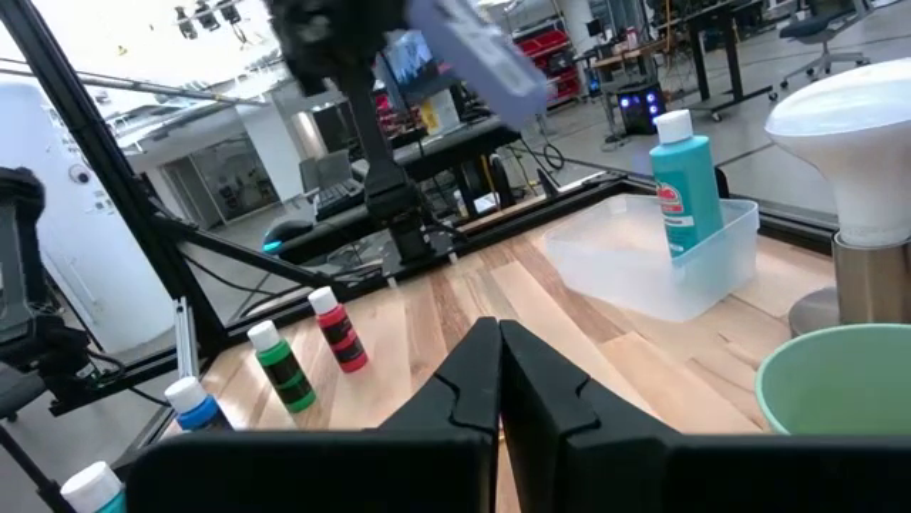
Query: Was the camera aimed too far left to have the pale green plastic cup centred?
Result: Yes.
Query: In image pixel coordinates, with x growing rightward, does the pale green plastic cup have a larger x value than the white cap at (93, 486)?
Result: Yes.
Query: After exchanging the two side halves of this picture, would the left half contain the white cap at (93, 486)?
Result: No.
Query: Using a depth slice that isolates whichever of the pale green plastic cup and the white cap at (93, 486) is nearer, would the slice exclude the white cap at (93, 486)?
Result: Yes.
Query: If y increases upward from the bottom of the image, is the y of the cyan bottle at (681, 156) minus the y of the pale green plastic cup positive or negative?
Result: Positive.
Query: In a camera coordinate system whose z axis points into the scene, would the pale green plastic cup sit at a higher z than the white cap at (93, 486)?
Result: No.
